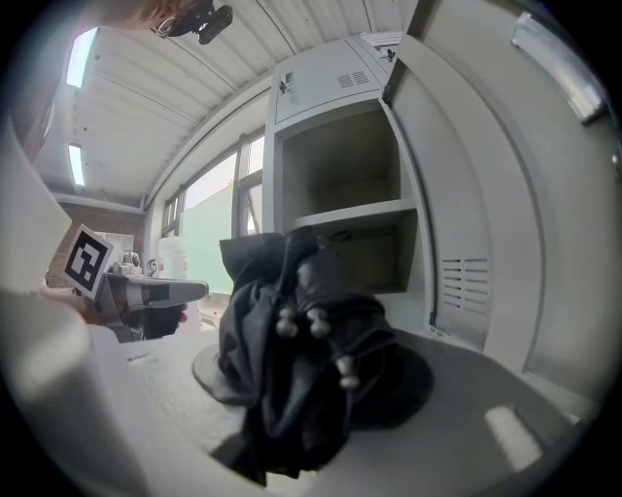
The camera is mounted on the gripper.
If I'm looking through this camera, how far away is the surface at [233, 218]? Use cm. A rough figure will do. That's 130 cm.
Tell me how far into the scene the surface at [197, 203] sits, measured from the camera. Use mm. Around 1830 mm.
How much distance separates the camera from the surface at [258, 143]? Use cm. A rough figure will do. I'd say 145 cm.
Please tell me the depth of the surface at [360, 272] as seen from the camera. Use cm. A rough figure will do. Approximately 60 cm.
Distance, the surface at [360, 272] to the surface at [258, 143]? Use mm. About 1781 mm, straight-line.
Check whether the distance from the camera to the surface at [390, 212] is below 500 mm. yes
